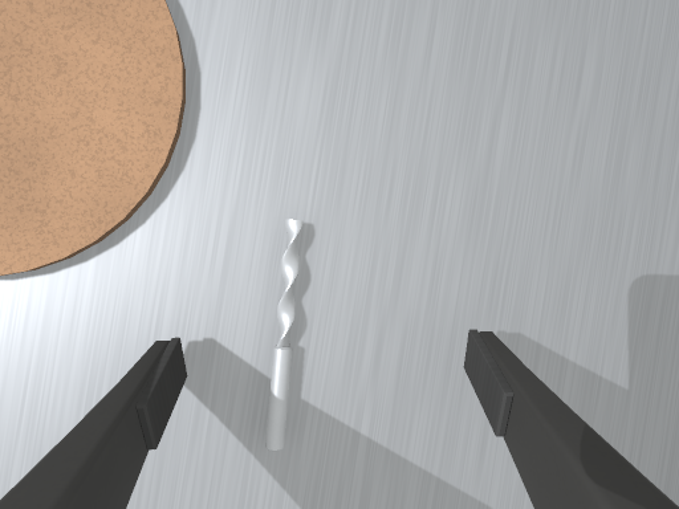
Could you tell me how far to the left or right the drill bit seen at (x=283, y=343) is from the fingers (centimeters)? Positive means left. -> 1.2
Under 30 centimeters from my fingertips to pixel (x=651, y=126)? Return a boolean. -> true
Compute the distance along the gripper's forward axis from the finger tips to pixel (x=600, y=271). Report lengths in centimeters. -> 2.4
left or right for pixel (x=600, y=271) -> right
camera to the drill bit seen at (x=283, y=343) distance pls
Report lengths in centimeters. -> 11.6
If the end effector should aim straight at pixel (x=605, y=167), what in-plane move is needed (centimeters)? Count left and up as positive. -> (-8.7, 4.0)
